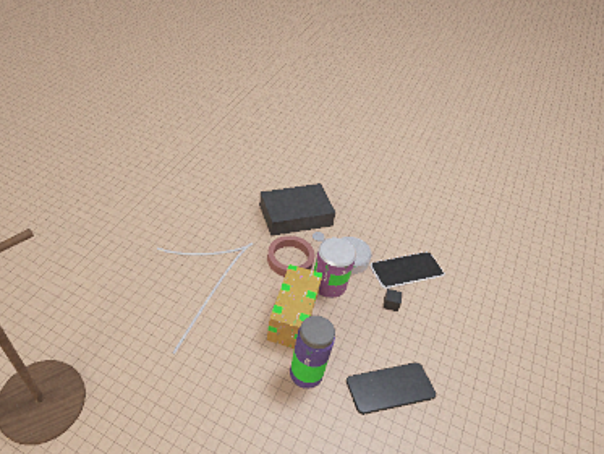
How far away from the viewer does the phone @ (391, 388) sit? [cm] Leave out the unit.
90.4
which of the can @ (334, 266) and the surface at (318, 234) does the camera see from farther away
surface at (318, 234)
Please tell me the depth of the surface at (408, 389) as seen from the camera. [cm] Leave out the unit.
90.7
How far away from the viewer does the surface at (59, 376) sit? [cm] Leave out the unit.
82.1
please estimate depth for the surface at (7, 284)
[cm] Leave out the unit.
95.2
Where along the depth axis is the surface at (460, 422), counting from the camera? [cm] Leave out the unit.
88.7
